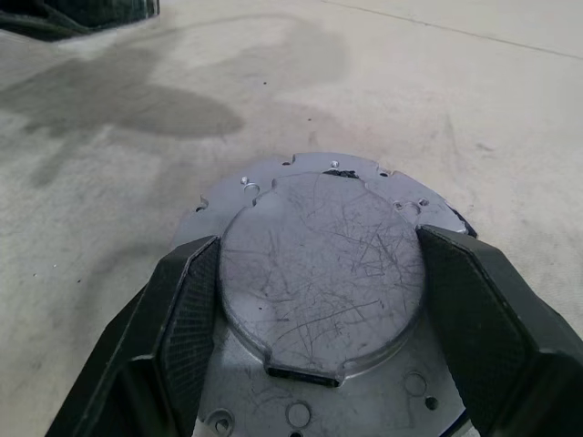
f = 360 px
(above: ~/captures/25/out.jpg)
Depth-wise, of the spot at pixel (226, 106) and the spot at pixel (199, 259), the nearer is the spot at pixel (199, 259).
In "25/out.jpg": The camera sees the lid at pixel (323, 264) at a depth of 9.6 cm.
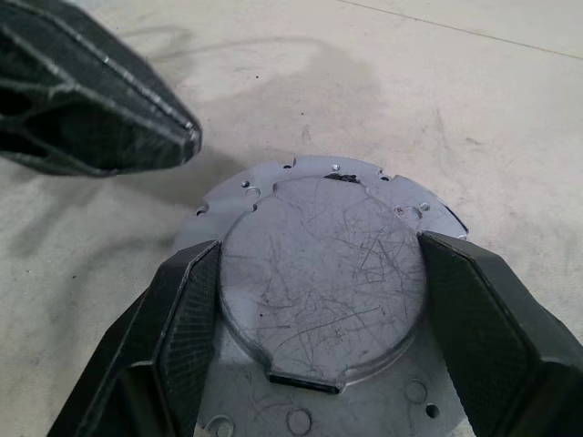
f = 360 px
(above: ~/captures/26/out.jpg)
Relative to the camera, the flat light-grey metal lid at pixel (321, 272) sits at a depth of 9.4 cm.
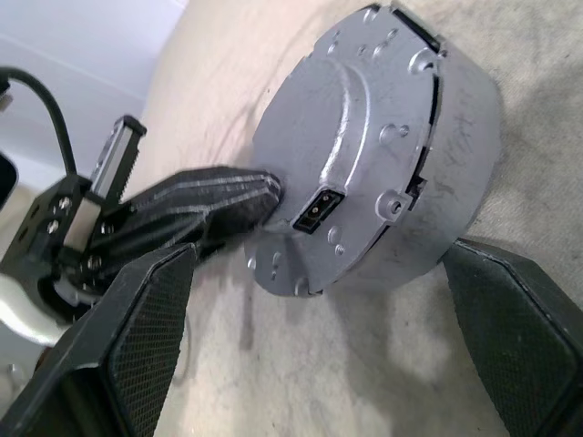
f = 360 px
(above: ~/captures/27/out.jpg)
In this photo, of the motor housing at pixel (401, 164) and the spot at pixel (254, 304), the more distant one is the spot at pixel (254, 304).
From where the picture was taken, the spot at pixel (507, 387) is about 7.0 cm away.
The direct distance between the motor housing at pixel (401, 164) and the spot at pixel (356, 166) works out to 1.4 cm.
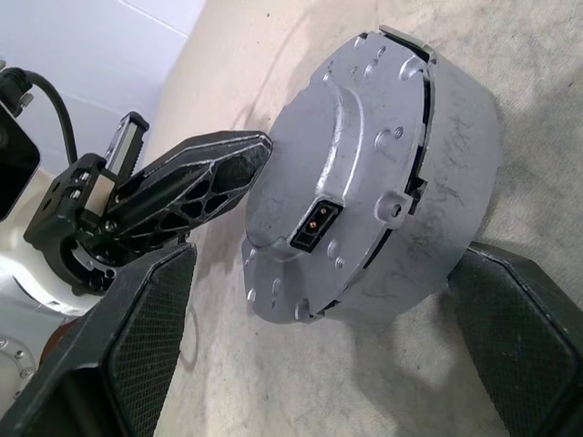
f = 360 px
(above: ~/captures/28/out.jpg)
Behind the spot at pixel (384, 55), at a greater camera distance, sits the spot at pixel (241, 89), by 19.4 cm.
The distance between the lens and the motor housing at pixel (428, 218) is 7.9 cm.
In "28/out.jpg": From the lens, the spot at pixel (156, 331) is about 7.5 cm away.
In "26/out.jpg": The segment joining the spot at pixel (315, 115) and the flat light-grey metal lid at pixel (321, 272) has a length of 9.9 cm.
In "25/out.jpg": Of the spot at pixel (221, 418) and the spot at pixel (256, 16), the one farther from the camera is the spot at pixel (256, 16).
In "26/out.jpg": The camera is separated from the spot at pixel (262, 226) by 10.2 cm.
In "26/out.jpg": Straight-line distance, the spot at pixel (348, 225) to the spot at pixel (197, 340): 5.0 cm.
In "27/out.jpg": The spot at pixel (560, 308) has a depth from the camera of 6.4 cm.
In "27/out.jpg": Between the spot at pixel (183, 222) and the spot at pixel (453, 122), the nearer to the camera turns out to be the spot at pixel (453, 122).
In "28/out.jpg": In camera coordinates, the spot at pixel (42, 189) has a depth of 16.0 cm.
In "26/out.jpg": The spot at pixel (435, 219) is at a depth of 10.9 cm.
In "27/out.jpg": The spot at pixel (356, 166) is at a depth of 9.4 cm.
